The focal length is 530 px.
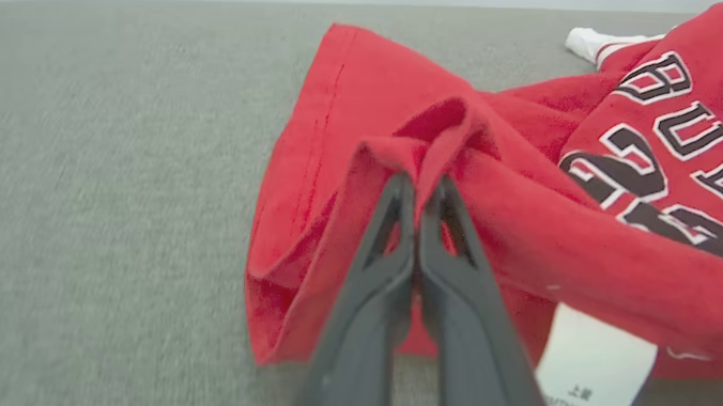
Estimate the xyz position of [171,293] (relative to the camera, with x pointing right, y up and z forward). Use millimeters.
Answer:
(-61, -29, 182)

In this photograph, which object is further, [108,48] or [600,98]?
[108,48]

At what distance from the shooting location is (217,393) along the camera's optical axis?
0.530ft

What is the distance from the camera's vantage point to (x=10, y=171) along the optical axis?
8.71 inches

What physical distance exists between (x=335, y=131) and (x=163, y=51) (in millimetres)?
138

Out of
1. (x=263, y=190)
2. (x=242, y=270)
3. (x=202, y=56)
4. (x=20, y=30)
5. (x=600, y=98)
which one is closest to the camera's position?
(x=242, y=270)

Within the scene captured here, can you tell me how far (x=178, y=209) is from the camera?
0.207 m

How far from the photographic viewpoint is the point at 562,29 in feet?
1.186

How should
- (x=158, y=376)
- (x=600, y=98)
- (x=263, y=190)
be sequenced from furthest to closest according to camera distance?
(x=600, y=98) > (x=263, y=190) > (x=158, y=376)

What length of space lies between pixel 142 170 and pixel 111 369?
0.086m

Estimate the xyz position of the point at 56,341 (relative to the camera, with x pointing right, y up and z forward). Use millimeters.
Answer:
(-91, -41, 170)

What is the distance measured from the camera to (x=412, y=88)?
23.8 centimetres

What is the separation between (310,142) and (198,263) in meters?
0.065

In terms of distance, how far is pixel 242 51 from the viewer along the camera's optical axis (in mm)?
302

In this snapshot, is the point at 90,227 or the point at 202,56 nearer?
the point at 90,227

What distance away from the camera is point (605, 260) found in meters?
0.117

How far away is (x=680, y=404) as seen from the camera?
0.163 metres

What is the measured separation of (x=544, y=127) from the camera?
231 millimetres

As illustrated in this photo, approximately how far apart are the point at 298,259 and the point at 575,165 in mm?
111

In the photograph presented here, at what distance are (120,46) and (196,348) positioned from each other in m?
0.211

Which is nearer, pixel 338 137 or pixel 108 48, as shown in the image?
pixel 338 137

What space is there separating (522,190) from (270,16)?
286 millimetres

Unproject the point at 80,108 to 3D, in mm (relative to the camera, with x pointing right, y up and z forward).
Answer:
(-132, 45, 254)
